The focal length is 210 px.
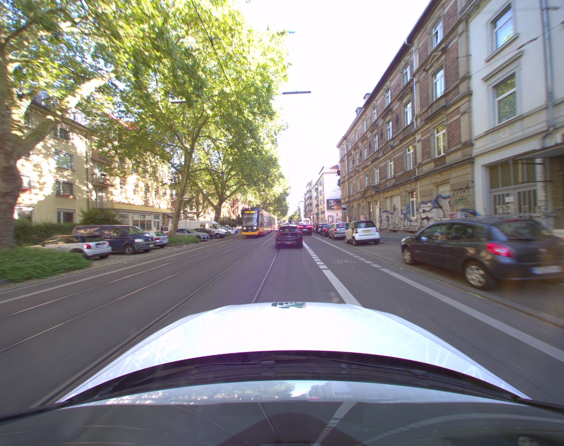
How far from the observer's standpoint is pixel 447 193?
540 inches

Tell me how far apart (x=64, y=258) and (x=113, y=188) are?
22.2 metres

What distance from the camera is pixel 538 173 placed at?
852 centimetres

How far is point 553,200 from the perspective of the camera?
26.8 feet

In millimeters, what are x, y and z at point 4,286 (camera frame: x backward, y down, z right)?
(-6714, 2046, -8948)

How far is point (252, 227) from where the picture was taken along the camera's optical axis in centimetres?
2390

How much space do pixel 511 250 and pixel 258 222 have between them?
21.9m

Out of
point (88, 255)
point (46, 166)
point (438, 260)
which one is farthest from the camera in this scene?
point (46, 166)

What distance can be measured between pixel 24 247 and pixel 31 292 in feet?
16.4

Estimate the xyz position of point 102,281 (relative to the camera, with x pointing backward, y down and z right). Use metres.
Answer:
(-6.32, 1.78, -5.49)

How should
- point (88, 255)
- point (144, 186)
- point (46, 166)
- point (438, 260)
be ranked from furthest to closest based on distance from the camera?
point (144, 186), point (46, 166), point (88, 255), point (438, 260)

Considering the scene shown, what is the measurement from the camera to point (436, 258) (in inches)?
227

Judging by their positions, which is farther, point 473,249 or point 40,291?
point 40,291

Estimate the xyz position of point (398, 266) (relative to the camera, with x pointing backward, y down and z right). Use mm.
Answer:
(-7040, 1484, 3759)

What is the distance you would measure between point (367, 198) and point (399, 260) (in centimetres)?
2069

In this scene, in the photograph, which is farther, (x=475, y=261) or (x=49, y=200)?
(x=49, y=200)

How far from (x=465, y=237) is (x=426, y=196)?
12310 millimetres

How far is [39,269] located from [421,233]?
13384 mm

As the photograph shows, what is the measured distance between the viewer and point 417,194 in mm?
16583

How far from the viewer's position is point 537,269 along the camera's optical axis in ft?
13.2

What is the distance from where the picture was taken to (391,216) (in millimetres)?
21191

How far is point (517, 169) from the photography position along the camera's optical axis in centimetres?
946
